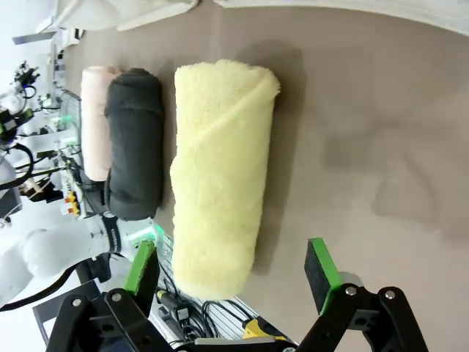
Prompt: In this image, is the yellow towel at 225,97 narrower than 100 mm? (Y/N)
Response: Y

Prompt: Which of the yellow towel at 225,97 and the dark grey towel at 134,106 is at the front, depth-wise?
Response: The yellow towel

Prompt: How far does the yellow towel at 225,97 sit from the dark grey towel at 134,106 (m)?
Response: 0.173 m

